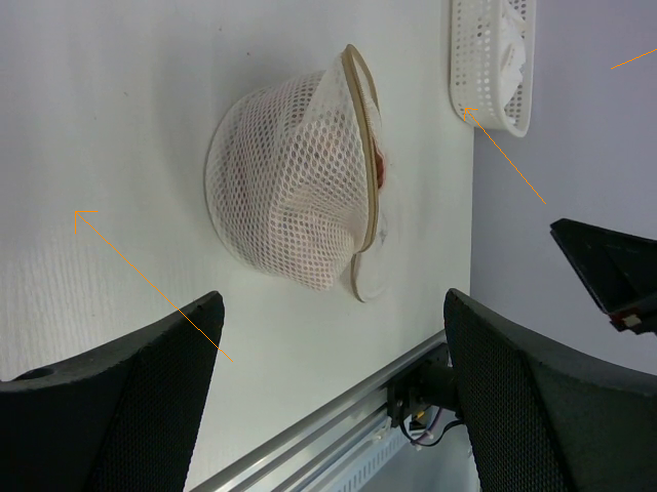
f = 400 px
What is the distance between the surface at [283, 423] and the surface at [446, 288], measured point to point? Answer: 41.2 centimeters
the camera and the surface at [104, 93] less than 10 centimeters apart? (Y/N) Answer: N
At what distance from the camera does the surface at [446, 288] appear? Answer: 70.6 centimeters
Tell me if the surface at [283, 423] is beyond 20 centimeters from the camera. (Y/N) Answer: Y
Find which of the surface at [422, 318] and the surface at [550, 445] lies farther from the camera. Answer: the surface at [422, 318]
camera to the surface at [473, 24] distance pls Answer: 61.3 centimeters
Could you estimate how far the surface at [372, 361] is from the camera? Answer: 51.9 centimeters
